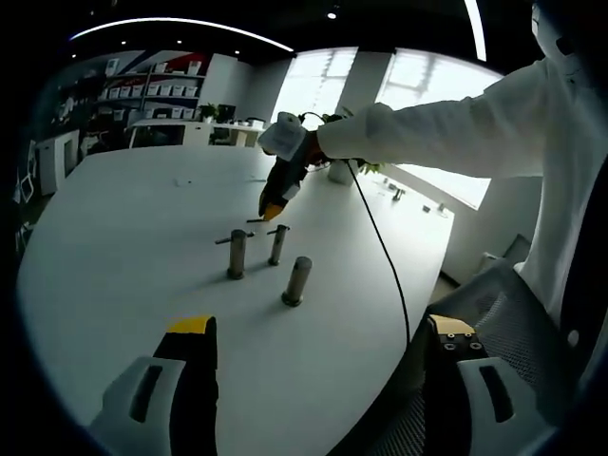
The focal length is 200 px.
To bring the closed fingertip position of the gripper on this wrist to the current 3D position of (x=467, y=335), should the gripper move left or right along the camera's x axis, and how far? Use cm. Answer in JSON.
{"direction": "right", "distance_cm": 8.0}

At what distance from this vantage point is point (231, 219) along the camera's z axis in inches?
14.35

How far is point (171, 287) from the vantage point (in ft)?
0.627

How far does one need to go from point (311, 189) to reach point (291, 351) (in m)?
0.577

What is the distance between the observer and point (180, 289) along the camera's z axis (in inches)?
7.66

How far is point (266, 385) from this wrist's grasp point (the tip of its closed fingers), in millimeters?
100

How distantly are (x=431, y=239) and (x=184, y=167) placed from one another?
89.8cm

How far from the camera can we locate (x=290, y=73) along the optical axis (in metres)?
3.270

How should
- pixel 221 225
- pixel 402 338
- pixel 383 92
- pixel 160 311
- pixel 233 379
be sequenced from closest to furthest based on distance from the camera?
1. pixel 233 379
2. pixel 160 311
3. pixel 402 338
4. pixel 221 225
5. pixel 383 92

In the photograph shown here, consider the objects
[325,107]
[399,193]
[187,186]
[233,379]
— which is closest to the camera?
[233,379]

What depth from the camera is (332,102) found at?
280.8cm

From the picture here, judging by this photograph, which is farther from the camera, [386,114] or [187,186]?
[187,186]

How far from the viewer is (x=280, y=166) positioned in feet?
1.184

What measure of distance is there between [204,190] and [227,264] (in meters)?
0.278

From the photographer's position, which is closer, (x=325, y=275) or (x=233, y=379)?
(x=233, y=379)

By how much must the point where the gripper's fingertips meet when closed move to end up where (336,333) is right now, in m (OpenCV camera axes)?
(0.021, 0.064, 0.103)

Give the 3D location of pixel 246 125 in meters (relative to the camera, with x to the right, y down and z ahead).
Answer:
(-1.285, -1.940, 3.155)

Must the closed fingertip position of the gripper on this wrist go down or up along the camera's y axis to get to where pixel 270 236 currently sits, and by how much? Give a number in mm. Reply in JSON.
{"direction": "up", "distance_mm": 51}

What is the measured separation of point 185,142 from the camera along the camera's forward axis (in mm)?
2140

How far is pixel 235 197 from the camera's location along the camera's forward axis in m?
0.457

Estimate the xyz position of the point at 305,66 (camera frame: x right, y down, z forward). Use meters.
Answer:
(-0.225, -3.319, 3.006)

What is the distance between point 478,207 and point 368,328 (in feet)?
7.760

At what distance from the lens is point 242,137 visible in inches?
124.93

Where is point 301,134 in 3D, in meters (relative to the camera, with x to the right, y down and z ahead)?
(-0.024, -0.153, 0.290)

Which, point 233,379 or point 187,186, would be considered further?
point 187,186

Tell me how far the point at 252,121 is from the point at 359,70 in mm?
2160

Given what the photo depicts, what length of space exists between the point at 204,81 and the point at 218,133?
176.1 cm
